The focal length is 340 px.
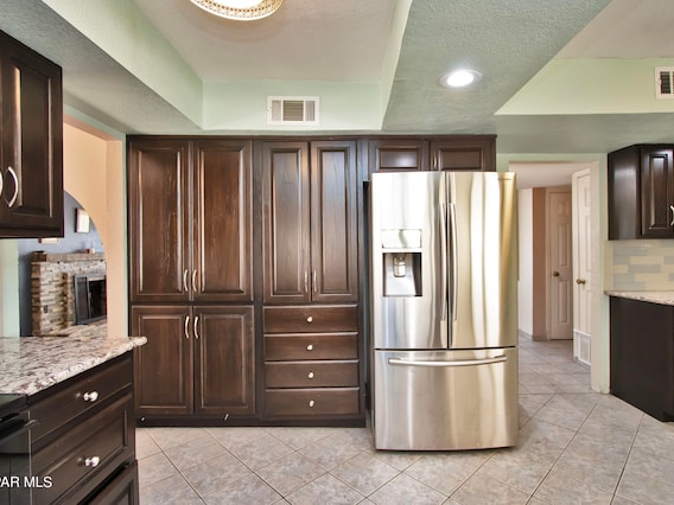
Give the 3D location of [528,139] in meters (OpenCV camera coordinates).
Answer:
(1.52, -0.90, 2.61)

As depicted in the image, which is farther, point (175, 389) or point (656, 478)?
point (175, 389)

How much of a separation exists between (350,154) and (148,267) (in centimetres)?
173

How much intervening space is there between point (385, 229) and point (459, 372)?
1017mm

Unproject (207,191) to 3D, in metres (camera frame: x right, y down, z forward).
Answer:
(-0.97, -0.46, 2.57)

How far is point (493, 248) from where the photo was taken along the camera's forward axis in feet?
6.88

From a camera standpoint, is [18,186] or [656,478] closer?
[18,186]

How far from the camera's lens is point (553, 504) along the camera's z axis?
66.6 inches

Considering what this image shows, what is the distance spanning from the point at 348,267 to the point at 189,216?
125cm

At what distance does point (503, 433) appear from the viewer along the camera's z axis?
2.12 m

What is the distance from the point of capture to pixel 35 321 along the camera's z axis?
517 centimetres

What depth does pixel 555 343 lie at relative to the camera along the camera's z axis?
15.6ft

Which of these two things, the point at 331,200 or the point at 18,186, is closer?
the point at 18,186

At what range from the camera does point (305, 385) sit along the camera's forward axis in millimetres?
2521

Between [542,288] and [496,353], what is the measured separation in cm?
350

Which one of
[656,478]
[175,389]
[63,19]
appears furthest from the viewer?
[175,389]

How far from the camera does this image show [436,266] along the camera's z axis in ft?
6.91

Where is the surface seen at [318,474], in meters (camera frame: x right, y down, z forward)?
(-0.11, 1.32, 2.00)

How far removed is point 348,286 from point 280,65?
5.22 ft

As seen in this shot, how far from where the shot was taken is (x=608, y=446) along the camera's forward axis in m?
2.18

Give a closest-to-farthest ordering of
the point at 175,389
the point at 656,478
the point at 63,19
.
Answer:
the point at 63,19, the point at 656,478, the point at 175,389

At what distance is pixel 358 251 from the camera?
2.53 meters

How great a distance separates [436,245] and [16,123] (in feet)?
6.84
